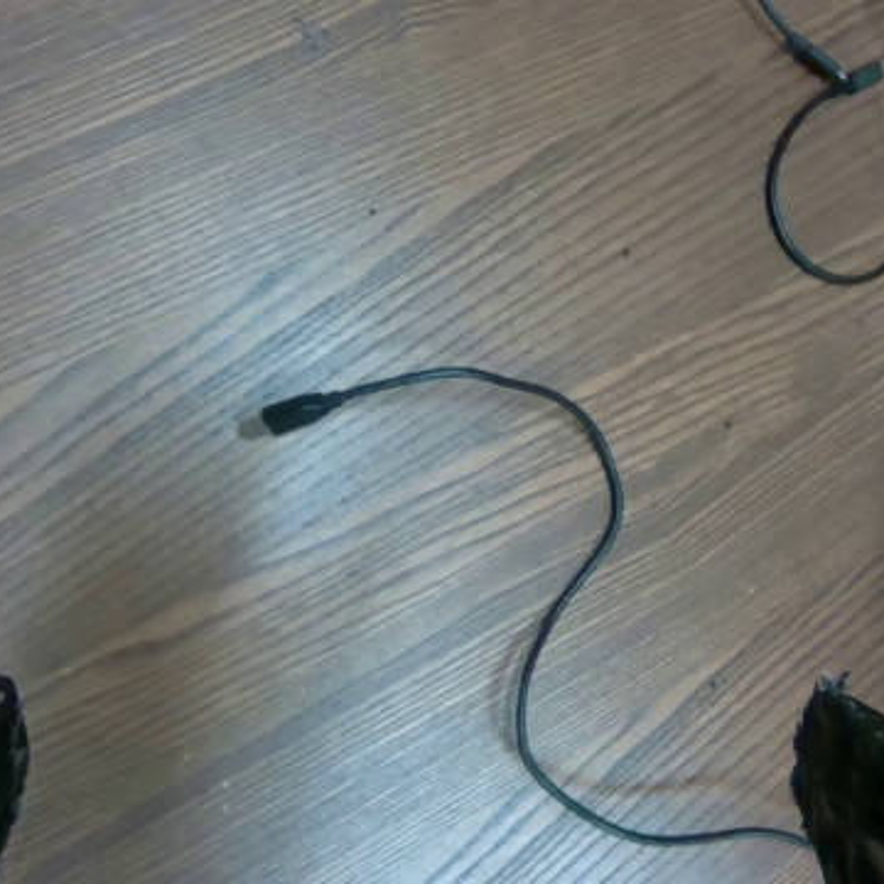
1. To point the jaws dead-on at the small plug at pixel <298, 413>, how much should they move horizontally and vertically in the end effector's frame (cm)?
left: 6 / down: 8
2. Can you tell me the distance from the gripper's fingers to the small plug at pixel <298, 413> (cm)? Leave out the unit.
30
